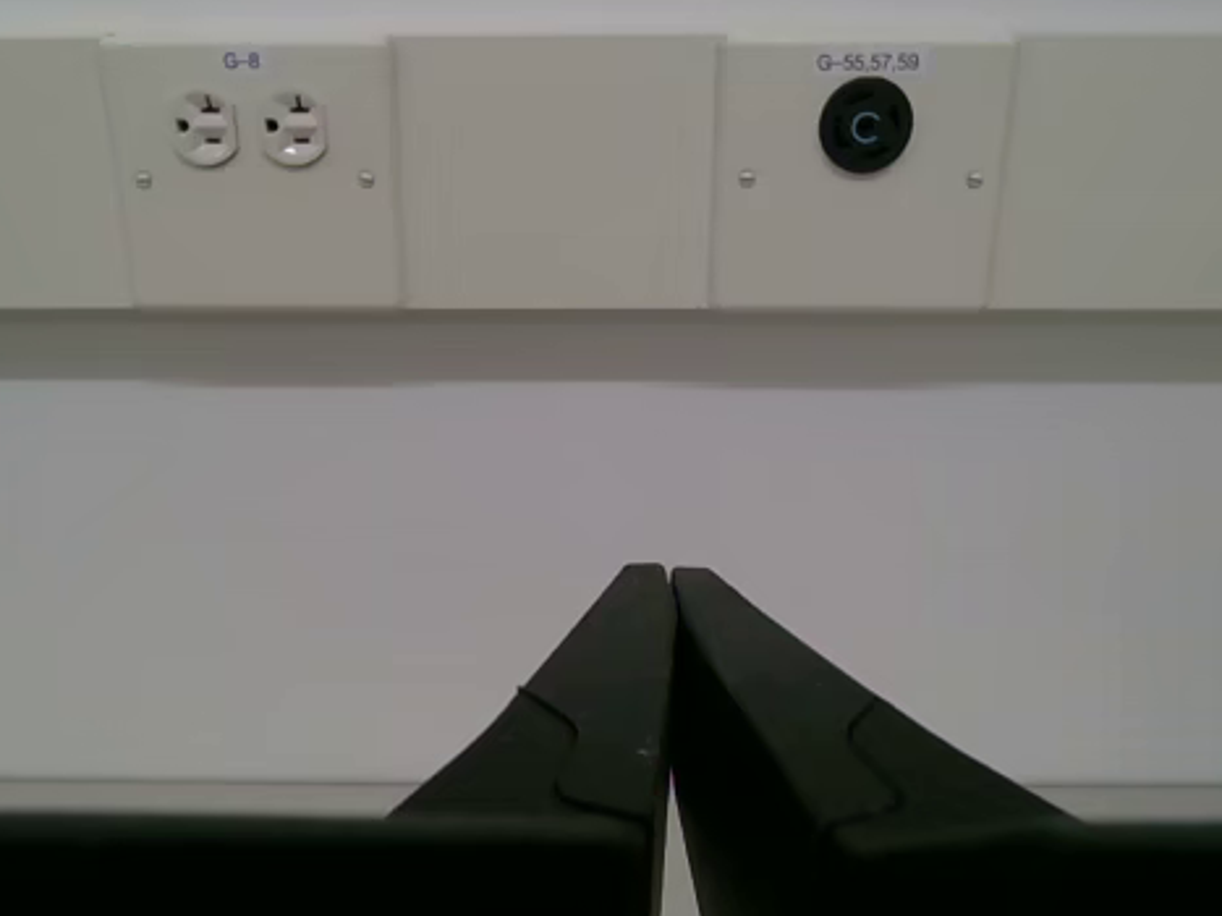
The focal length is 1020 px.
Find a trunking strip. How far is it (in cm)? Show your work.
Position in the image: (561, 171)
Opposite edges: (559, 37), (559, 307)
Size in pixels = 307 - 37 = 270 px
True size ≈ 11.1 cm
Distance from the camera = focal length · true size / size in pixels = 1020 · 11.1 / 270 = 41.9 cm
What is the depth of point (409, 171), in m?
0.43
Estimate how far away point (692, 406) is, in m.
0.52
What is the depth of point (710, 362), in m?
0.51
